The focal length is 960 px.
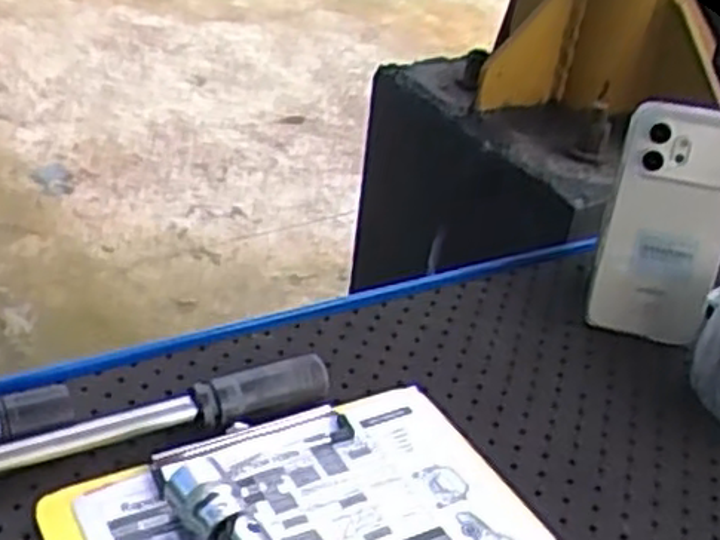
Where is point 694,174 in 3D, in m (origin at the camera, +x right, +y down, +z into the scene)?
(0.210, -0.060, 0.610)

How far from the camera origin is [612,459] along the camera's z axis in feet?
1.804

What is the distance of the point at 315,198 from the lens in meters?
2.454

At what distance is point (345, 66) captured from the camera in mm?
2891

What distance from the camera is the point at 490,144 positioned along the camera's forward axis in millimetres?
843

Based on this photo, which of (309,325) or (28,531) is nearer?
(28,531)

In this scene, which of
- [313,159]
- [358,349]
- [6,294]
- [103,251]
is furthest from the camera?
[313,159]

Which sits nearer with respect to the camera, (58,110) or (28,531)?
(28,531)

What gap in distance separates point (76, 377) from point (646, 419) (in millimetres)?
340

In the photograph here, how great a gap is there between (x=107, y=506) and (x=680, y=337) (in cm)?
38.5

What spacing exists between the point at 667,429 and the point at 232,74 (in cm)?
245.6

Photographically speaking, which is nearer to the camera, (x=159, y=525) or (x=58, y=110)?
(x=159, y=525)

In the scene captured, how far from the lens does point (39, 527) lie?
0.464 meters

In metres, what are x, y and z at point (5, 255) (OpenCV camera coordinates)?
(-0.812, -0.032, 2.163)

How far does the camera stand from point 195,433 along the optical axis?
1.680 ft

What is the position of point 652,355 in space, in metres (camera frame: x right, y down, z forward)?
(0.193, 0.056, 0.639)

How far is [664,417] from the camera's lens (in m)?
0.588

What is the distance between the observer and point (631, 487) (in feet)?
1.748

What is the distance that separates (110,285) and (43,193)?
0.469 metres

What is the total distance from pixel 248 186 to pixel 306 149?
199 mm

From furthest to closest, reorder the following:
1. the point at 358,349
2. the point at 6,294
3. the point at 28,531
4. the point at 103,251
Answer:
the point at 103,251 → the point at 6,294 → the point at 358,349 → the point at 28,531

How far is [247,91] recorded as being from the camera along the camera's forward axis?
109.77 inches

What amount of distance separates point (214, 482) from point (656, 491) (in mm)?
245
